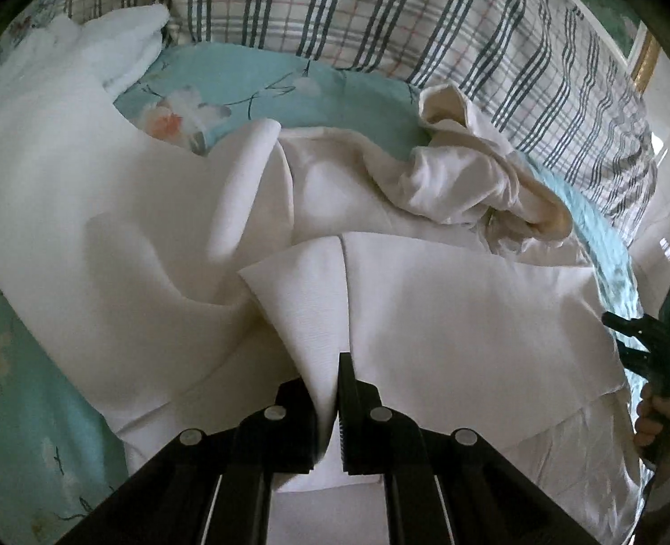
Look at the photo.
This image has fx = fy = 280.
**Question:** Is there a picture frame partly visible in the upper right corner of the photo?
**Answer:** Yes, partly visible.

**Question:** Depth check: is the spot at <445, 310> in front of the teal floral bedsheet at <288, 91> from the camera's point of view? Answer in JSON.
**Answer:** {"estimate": true}

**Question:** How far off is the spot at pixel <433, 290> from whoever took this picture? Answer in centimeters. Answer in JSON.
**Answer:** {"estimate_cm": 17.5}

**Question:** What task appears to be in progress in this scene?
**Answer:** A large piece of pale fabric appears to be being folded.

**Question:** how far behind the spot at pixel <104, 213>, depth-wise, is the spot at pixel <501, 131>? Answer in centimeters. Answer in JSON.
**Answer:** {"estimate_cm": 22.5}

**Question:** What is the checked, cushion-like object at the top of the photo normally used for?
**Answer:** Resting one's head.

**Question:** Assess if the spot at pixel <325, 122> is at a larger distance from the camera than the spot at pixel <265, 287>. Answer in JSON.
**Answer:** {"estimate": true}

